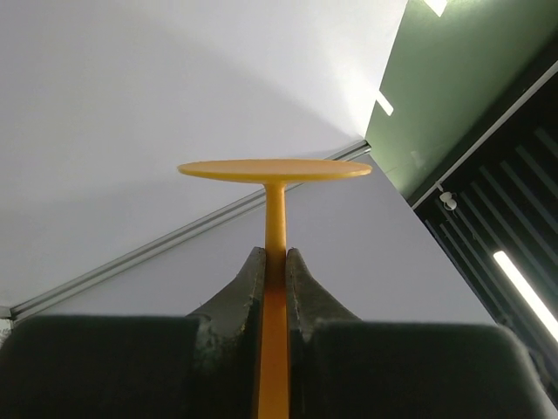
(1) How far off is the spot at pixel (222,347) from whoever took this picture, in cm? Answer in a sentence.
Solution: The z-distance from the camera to the spot at pixel (222,347) is 4.5 centimeters.
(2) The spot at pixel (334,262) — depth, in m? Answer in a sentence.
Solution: The distance between the lens and the spot at pixel (334,262) is 0.825 meters.
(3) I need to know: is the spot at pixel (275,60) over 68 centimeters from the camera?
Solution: no
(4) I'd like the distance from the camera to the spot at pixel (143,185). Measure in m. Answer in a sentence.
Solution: Measured from the camera, the spot at pixel (143,185) is 0.604 meters away.
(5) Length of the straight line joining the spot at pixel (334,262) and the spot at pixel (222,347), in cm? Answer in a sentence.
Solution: The direct distance between the spot at pixel (334,262) and the spot at pixel (222,347) works out to 79.9 centimeters.
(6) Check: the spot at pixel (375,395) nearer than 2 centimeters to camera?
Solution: no
